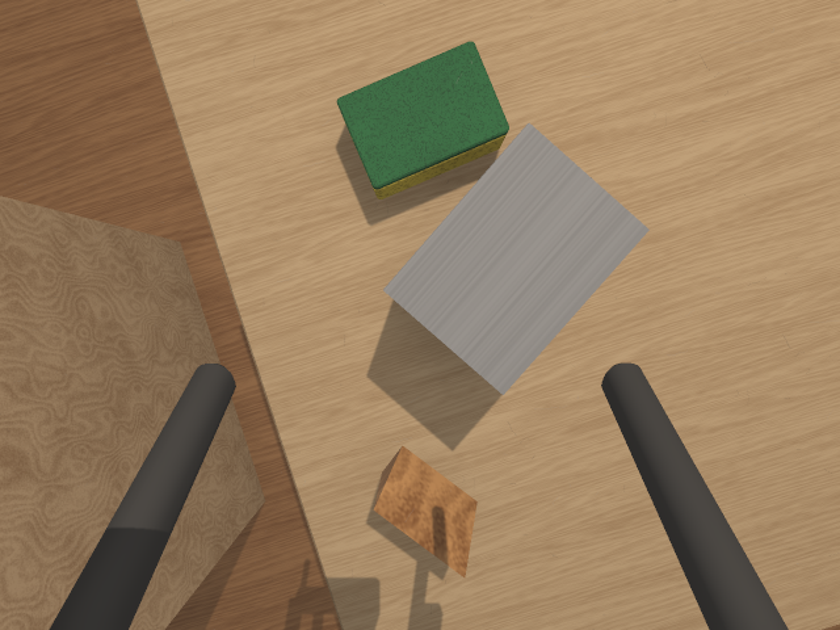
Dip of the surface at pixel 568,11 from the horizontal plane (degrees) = 0°
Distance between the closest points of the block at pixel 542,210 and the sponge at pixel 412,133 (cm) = 1.8 cm
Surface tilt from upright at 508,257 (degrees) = 90°
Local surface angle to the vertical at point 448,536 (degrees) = 24°
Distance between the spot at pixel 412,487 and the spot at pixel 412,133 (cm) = 22.6 cm
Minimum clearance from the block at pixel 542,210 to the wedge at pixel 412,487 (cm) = 7.7 cm
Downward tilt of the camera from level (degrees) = 88°
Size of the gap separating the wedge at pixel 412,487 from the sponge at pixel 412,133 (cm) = 17.4 cm
